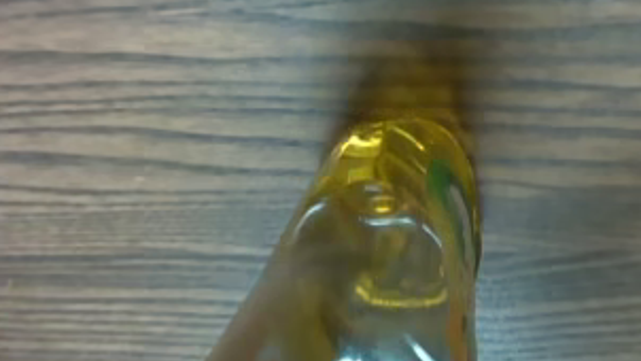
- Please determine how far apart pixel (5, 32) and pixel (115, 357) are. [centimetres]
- ~10.9 centimetres.
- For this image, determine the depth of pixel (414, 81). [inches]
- ~7.5 inches.
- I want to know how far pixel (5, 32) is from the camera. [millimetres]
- ~210 millimetres.
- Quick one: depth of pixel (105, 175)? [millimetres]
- ~219 millimetres.
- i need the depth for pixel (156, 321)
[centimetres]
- ~23.4 centimetres.
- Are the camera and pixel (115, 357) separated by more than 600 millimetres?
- No.
